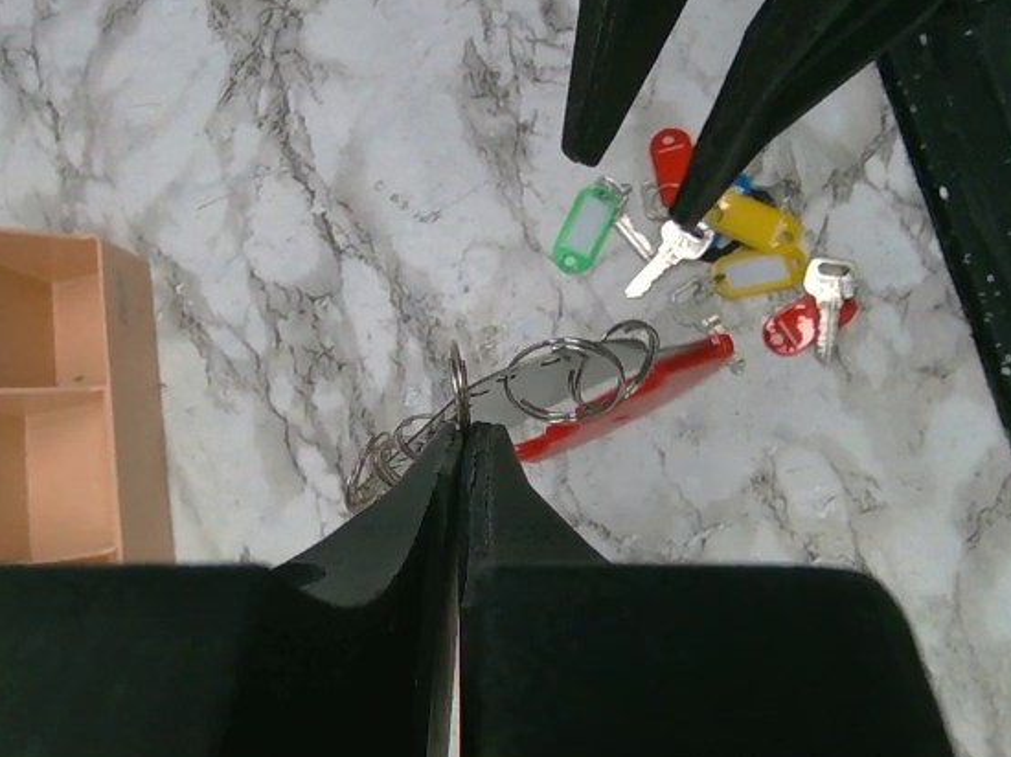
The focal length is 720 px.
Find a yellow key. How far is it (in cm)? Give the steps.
Position in the image: (741, 217)
Edge pixels: (745, 246), (765, 204)
Size in the image = sqrt((765 - 745)**2 + (246 - 204)**2) = 47 px
Real size ~ 2.3 cm
Depth = focal length * real size / size in the image = 720 * 2.3 / 47 = 35.2 cm
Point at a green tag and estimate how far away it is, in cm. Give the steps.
Position in the image: (594, 212)
Edge pixels: (564, 271), (607, 186)
Size in the image = sqrt((607 - 564)**2 + (271 - 186)**2) = 95 px
Real size ~ 5.1 cm
Depth = focal length * real size / size in the image = 720 * 5.1 / 95 = 38.7 cm
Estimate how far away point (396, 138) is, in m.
0.406
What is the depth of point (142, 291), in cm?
40.0
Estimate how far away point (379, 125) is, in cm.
40.9
